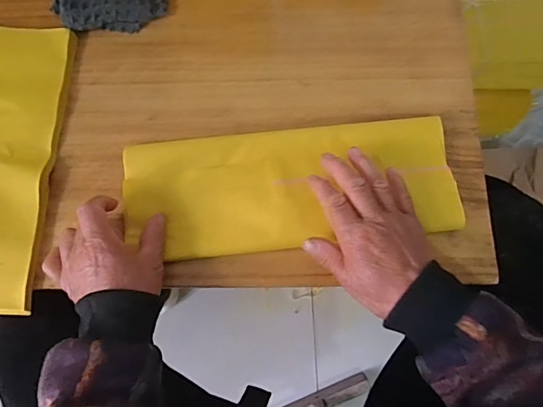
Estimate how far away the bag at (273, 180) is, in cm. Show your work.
Endpoints: (123, 206), (451, 171)
Physical span: about 31.7 cm
Span in pixels = sqrt((451 - 123)^2 + (206 - 171)^2) = 330 px
Focal length: about 420 px
Distance = focal length * physical span / span in pixels = 420 * 31.7 / 330 = 40.3 cm
